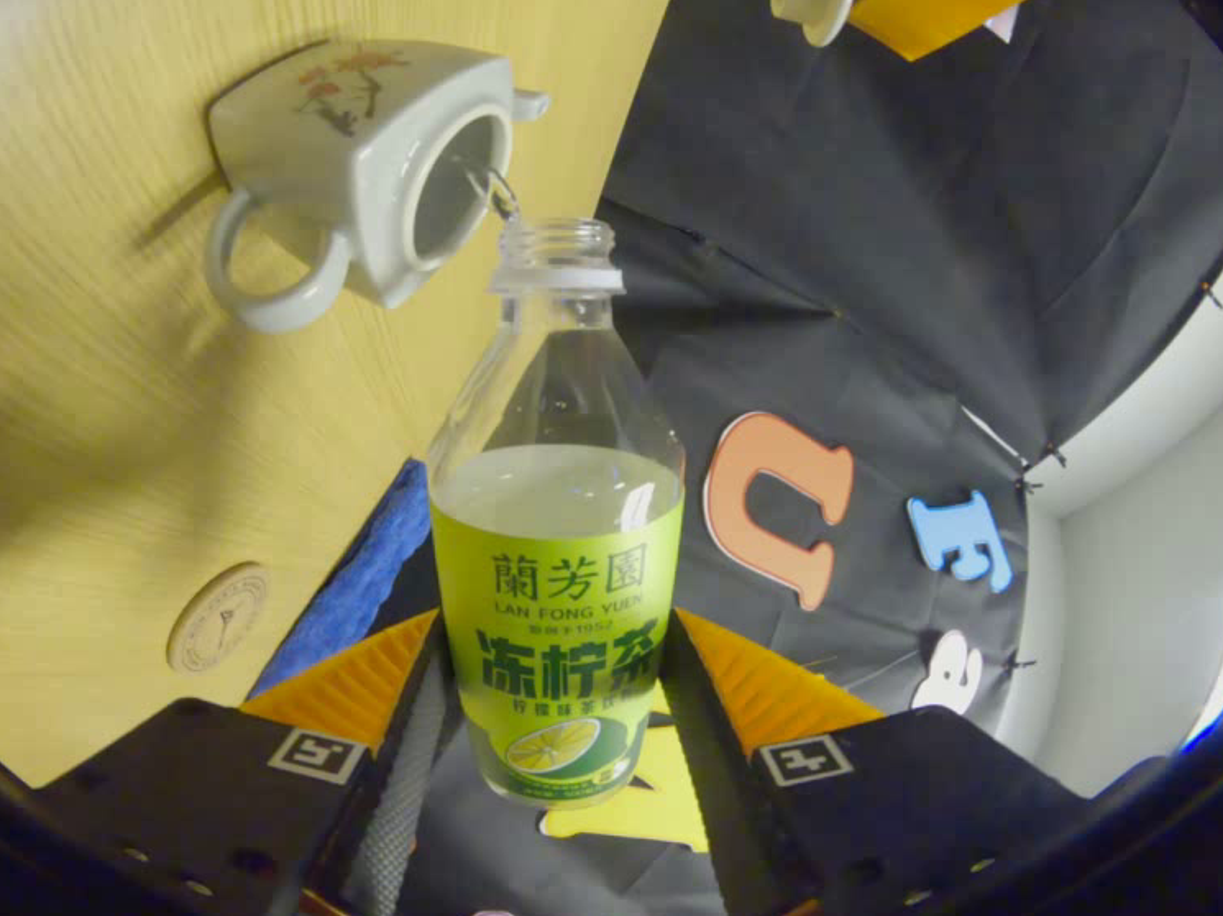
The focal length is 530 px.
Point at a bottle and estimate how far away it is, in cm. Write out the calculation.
Pixel: (557, 453)
Edge pixels: (432, 513), (680, 513)
Size in the image = 680 - 432 = 248 px
Real size ≈ 5.1 cm
Distance from the camera = focal length × real size / size in the image = 530 × 5.1 / 248 = 10.9 cm
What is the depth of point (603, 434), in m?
0.103
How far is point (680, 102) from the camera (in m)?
0.789
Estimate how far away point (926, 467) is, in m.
0.957
